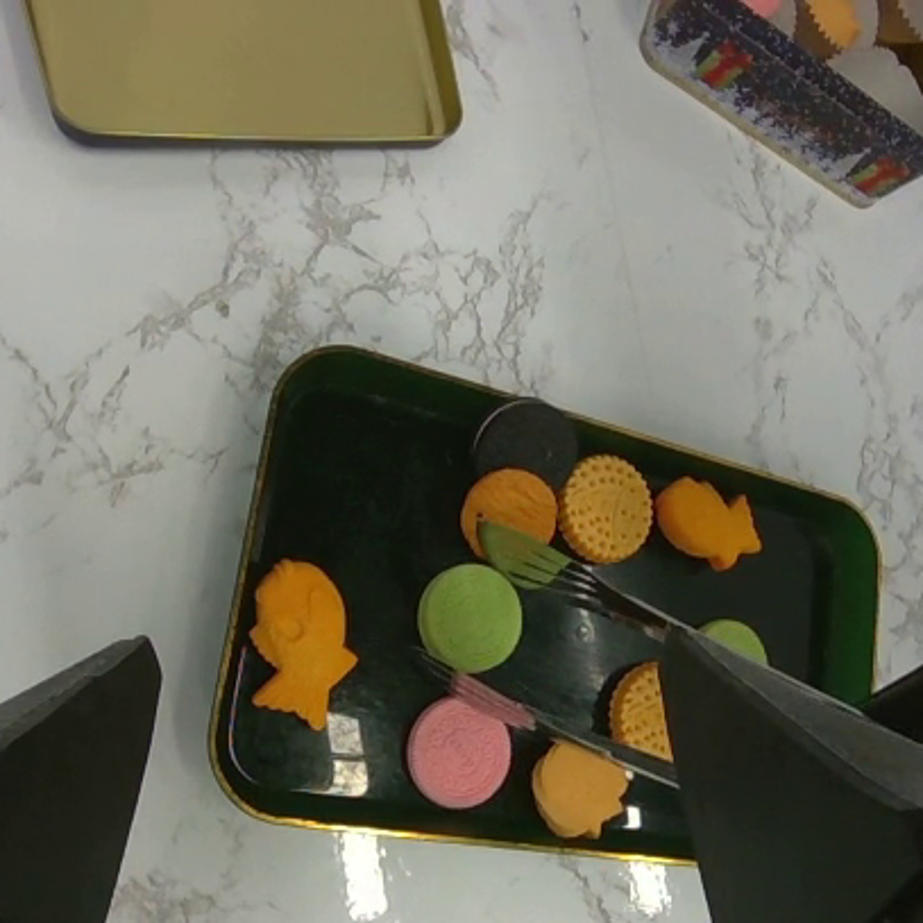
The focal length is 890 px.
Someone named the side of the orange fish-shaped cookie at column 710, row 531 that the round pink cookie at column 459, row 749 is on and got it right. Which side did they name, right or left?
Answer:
left
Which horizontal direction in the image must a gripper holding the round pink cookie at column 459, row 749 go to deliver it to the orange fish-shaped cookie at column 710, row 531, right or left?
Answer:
right
